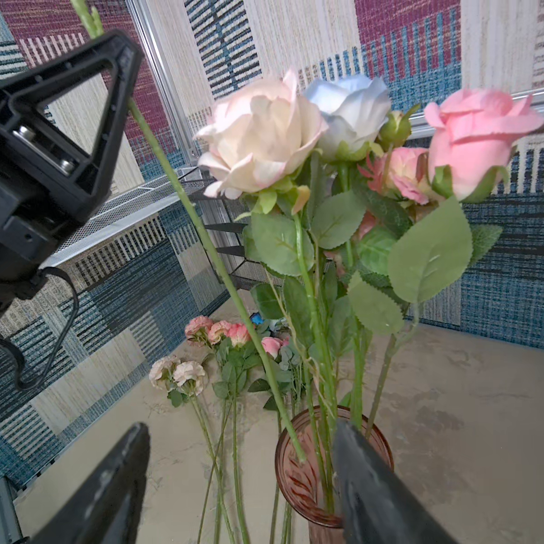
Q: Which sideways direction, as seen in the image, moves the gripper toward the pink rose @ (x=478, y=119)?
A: right
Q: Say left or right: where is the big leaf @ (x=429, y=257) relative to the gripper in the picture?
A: right
